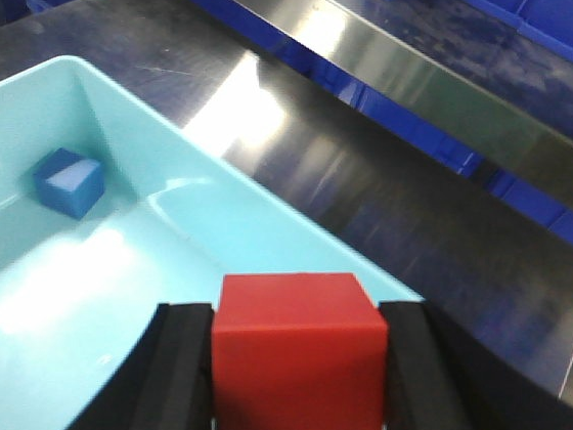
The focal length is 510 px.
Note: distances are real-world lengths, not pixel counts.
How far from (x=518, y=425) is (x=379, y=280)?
0.240 metres

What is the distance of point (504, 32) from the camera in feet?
1.817

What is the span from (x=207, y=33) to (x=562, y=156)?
401mm

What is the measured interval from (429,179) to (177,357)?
0.461 metres

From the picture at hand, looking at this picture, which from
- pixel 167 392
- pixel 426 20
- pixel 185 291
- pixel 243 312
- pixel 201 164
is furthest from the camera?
pixel 426 20

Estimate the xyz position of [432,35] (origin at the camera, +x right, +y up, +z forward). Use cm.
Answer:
(14.6, 18.0, 50.3)

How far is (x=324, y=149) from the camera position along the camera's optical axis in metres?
0.516

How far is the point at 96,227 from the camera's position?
0.398 metres

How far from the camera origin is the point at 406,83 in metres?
0.484

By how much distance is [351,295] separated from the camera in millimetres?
115

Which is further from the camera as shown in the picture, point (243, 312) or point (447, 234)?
point (447, 234)

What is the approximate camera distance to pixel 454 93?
0.462m

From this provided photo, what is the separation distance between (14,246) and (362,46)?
0.349m

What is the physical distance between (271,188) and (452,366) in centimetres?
38.3

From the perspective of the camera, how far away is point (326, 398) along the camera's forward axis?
10.0 cm

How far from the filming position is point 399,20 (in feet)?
1.651

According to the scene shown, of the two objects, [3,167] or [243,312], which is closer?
[243,312]

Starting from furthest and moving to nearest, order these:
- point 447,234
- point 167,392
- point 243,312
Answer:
point 447,234 → point 243,312 → point 167,392

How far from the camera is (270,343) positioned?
3.80 inches

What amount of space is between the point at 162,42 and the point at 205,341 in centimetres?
53.1

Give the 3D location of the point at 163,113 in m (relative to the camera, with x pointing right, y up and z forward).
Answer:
(-0.121, 0.101, 0.498)

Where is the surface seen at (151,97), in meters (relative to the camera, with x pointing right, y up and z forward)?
(-0.135, 0.118, 0.509)

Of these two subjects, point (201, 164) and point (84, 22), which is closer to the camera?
point (201, 164)
